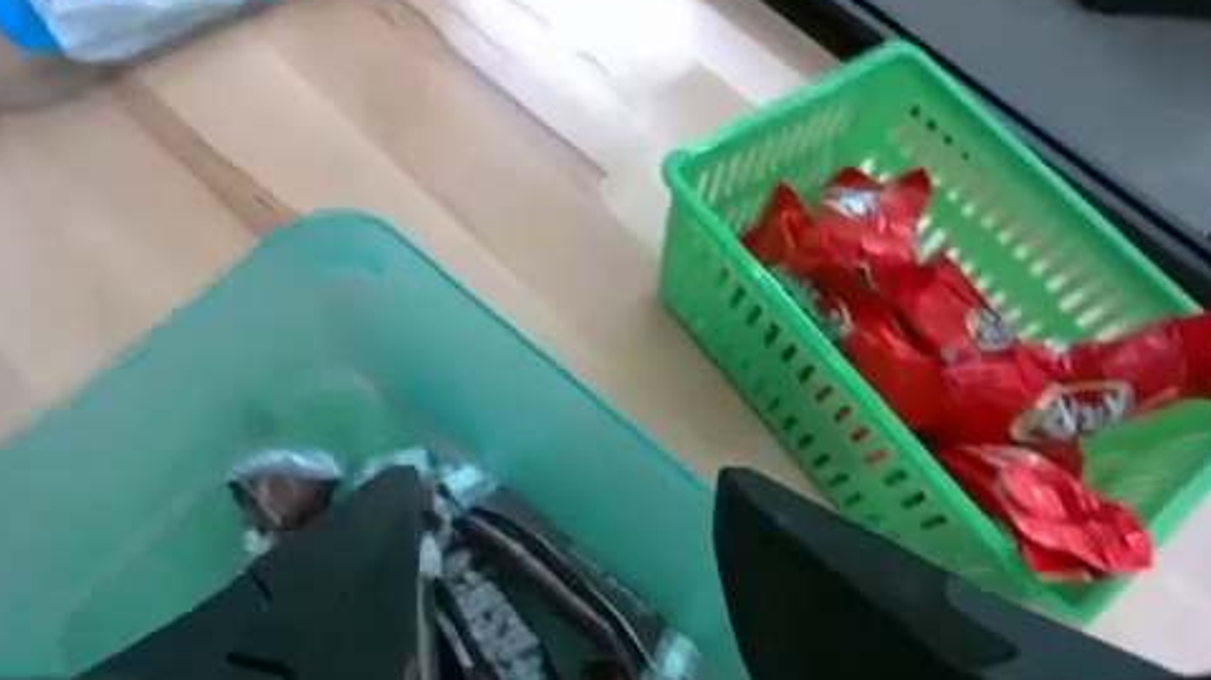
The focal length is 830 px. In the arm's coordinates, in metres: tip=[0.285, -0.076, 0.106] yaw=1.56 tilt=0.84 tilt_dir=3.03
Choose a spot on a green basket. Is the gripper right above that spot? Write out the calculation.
Green basket: pixel (883, 117)
Spot straight below the gripper: (509, 642)
Error right in the picture ≈ 0.123 m
Error up in the picture ≈ 0.168 m
Picture right, in the arm's axes = (cos(yaw), sin(yaw)) = (cos(1.56), sin(1.56)) = (0.011, 1.000)
Picture up, in the arm's axes = (-sin(yaw), cos(yaw)) = (-1.000, 0.011)
Move = error right × picture right + error up × picture up = 0.123 × (0.011, 1.000) + 0.168 × (-1.000, 0.011) = (-0.167, 0.125) m
Target = tip + move = (0.285, -0.076) + (-0.167, 0.125) = (0.118, 0.049) m
Distance to move = √((-0.167)² + 0.125²) = 0.209 m
Lined up (within 0.02 m)? 0.209 ≥ 0.02, so no
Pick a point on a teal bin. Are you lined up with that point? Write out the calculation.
Teal bin: pixel (340, 352)
Spot straight below the gripper: (509, 642)
Error right in the picture ≈ -0.049 m
Error up in the picture ≈ 0.082 m
Picture right, in the arm's axes = (cos(yaw), sin(yaw)) = (cos(1.56), sin(1.56)) = (0.011, 1.000)
Picture up, in the arm's axes = (-sin(yaw), cos(yaw)) = (-1.000, 0.011)
Move = error right × picture right + error up × picture up = -0.049 × (0.011, 1.000) + 0.082 × (-1.000, 0.011) = (-0.083, -0.048) m
Target = tip + move = (0.285, -0.076) + (-0.083, -0.048) = (0.202, -0.124) m
Distance to move = √((-0.083)² + (-0.048)²) = 0.096 m
Lined up (within 0.02 m)? 0.096 ≥ 0.02, so no
